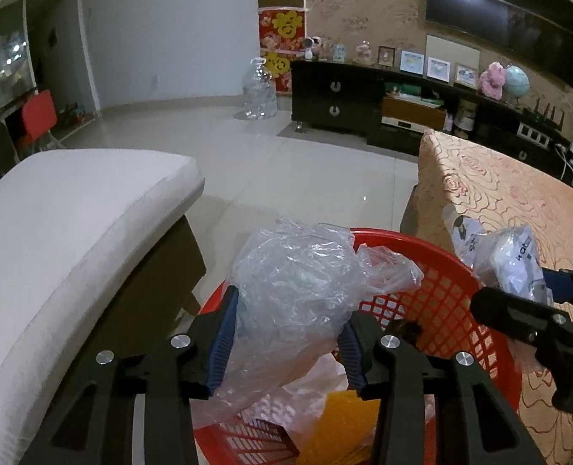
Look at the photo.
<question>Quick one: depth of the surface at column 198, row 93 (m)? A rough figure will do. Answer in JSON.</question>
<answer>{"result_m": 1.99}</answer>
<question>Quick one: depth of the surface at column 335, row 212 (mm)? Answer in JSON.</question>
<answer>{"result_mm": 947}</answer>
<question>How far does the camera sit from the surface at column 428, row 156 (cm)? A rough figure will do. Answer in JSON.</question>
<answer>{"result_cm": 50}</answer>
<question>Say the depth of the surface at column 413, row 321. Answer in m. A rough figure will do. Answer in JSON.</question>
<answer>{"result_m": 0.21}</answer>
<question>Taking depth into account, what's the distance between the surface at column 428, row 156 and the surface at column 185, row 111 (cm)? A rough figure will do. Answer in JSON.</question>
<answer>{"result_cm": 204}</answer>
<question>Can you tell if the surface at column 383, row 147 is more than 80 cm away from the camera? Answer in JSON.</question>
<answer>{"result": true}</answer>
